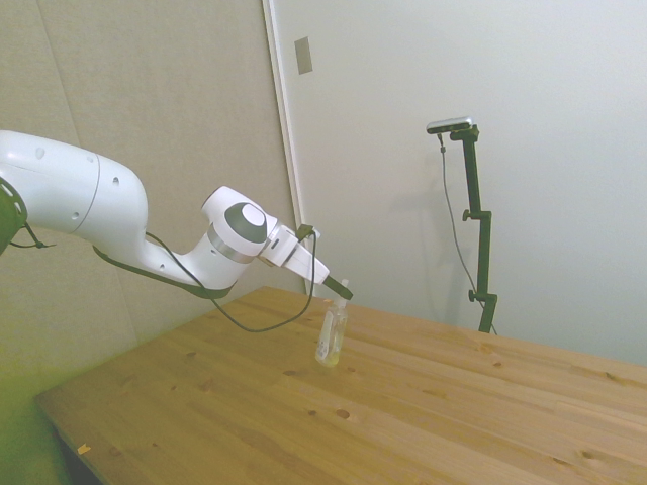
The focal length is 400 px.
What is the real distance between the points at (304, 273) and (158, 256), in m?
0.252
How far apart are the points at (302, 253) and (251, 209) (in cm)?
12.2
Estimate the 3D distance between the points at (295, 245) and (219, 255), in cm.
14.3
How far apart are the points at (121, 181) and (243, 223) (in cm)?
20.9
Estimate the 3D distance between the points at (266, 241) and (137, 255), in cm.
24.9
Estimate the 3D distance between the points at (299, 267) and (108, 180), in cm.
35.0
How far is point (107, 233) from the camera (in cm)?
51.3
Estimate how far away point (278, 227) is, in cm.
77.8
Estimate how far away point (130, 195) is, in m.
0.507
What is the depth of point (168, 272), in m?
0.634
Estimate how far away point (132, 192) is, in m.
0.510
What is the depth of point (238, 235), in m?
0.662
